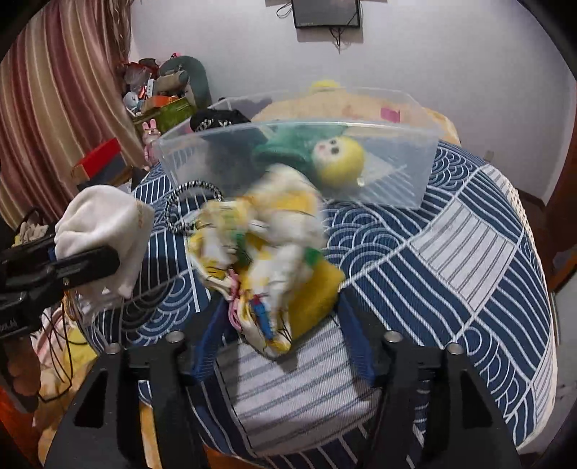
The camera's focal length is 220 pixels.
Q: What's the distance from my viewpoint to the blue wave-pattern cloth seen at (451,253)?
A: about 12.7 cm
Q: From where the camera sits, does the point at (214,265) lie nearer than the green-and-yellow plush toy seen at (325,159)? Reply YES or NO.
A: YES
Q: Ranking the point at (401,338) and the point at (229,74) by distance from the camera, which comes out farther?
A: the point at (229,74)
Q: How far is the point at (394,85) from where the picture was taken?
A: about 102.7 cm
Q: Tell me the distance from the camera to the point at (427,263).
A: about 12.8 cm
